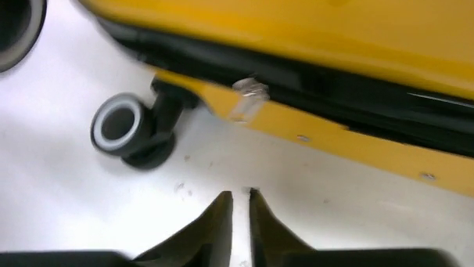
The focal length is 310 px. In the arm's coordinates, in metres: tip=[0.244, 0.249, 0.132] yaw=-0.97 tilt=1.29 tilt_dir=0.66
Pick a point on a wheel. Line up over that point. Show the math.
Wheel: pixel (122, 128)
Where the gripper would land: (273, 234)
Gap right in the image: about -0.117 m
Gap up in the image: about 0.084 m
Image right, in the arm's axes = (cos(yaw), sin(yaw)) = (cos(-0.97), sin(-0.97)) = (0.565, -0.825)
Image up, in the arm's axes = (-sin(yaw), cos(yaw)) = (0.825, 0.565)
Move = gap right * image right + gap up * image up = -0.117 * (0.565, -0.825) + 0.084 * (0.825, 0.565) = (0.003, 0.144) m
New position = tip + move = (0.244, 0.249) + (0.003, 0.144) = (0.247, 0.393) m
Distance to move = sqrt(0.003^2 + 0.144^2) = 0.144 m
Already lined up (within 0.02 m)? 0.144 >= 0.02, so no
